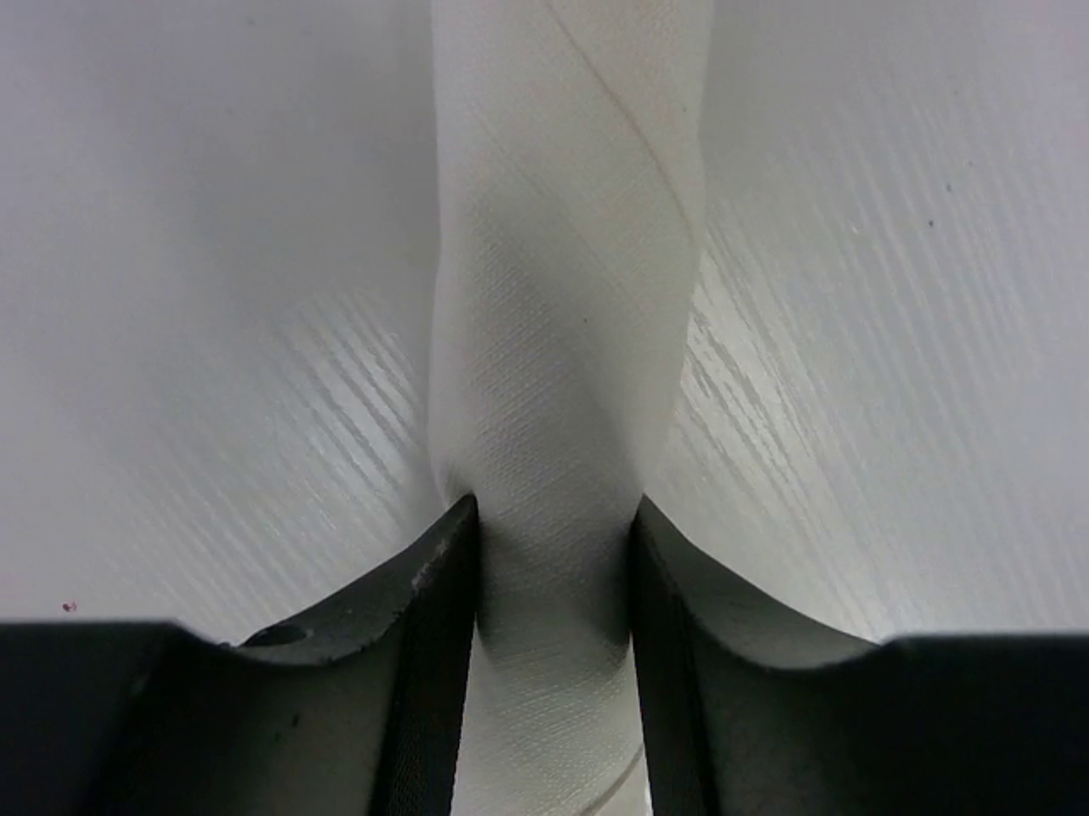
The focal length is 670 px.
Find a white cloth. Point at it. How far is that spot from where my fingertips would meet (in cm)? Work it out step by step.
Where the fingertips would meet: at (546, 494), depth ≈ 14.9 cm
White cloth: at (569, 97), depth ≈ 11.9 cm
Ahead = object depth − fingertip depth = 11.9 − 14.9 = -3.0 cm
Right of the fingertips ≈ 0.4 cm
Down from the fingertips ≈ -7.5 cm
Distance = √(ahead² + right² + down²) = √((-3.0)² + 0.4² + (-7.5)²) = 8.1 cm
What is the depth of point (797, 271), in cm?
14.0
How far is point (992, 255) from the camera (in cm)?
14.2
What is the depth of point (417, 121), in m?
0.126
